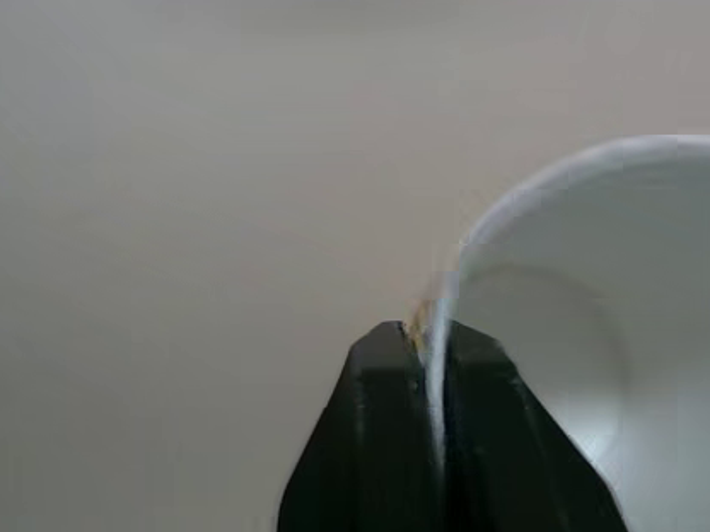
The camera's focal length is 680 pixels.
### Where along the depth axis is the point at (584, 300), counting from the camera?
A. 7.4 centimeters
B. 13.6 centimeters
B.

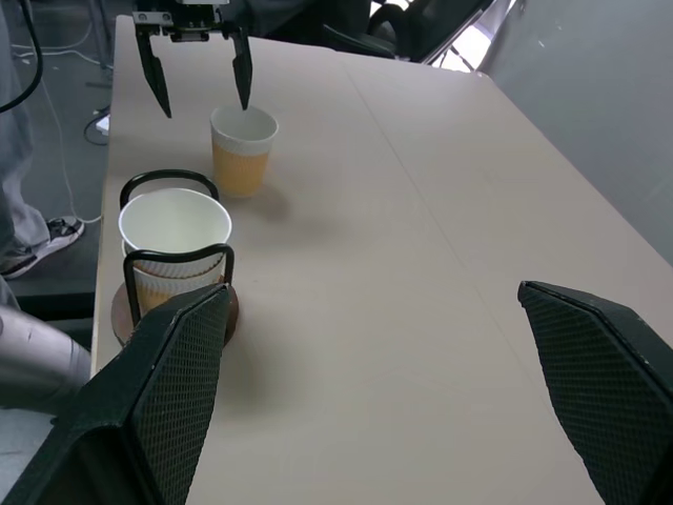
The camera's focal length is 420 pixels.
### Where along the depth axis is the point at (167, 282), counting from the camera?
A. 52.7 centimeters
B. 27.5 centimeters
B.

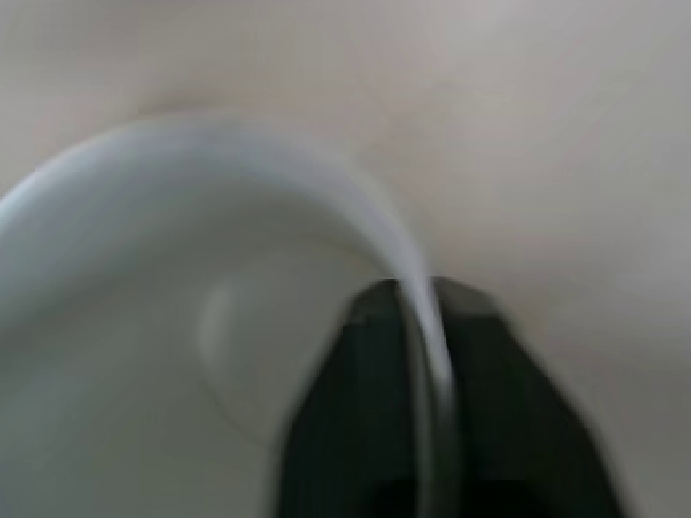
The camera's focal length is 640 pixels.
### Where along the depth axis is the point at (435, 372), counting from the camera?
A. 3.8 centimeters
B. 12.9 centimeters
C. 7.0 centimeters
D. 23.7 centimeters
C.

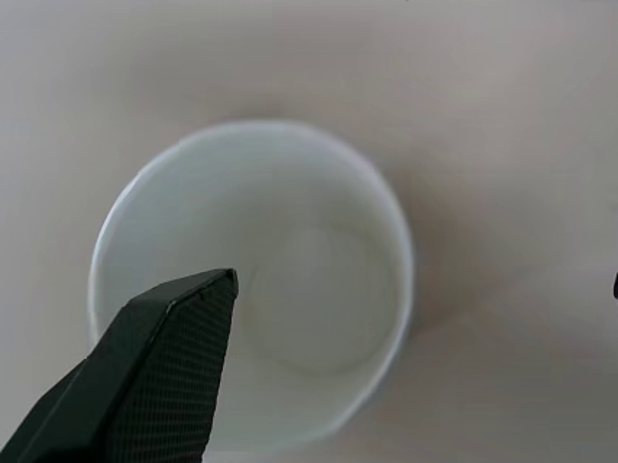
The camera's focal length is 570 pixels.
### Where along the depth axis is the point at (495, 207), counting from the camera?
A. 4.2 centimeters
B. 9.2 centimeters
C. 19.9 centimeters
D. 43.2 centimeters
C.

